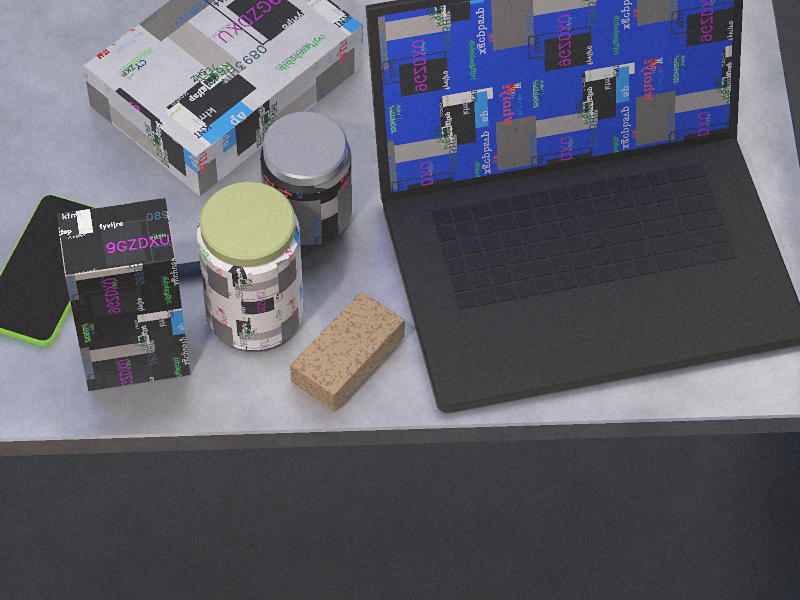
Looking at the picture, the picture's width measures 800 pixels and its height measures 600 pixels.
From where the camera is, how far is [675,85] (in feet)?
7.048

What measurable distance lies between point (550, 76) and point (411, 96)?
0.130 meters

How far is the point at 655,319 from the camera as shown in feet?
6.858

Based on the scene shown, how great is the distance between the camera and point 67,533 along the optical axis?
8.751 feet

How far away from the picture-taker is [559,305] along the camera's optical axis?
6.882ft

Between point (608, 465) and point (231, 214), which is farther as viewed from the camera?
point (608, 465)

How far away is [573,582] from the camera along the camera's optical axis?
8.658 feet

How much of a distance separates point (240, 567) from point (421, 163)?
2.282 ft

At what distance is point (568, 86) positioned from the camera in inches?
83.55

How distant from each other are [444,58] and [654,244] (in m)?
0.263

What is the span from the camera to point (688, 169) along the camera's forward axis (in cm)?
218.2

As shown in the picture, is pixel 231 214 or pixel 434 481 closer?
pixel 231 214

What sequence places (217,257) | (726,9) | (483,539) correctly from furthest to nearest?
(483,539) → (726,9) → (217,257)

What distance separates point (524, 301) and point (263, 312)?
24.5 centimetres

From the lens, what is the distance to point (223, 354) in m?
2.080

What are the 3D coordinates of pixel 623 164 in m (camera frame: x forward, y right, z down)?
(2.185, 0.212, -0.128)

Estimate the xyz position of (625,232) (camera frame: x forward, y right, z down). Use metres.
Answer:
(2.143, 0.209, -0.063)
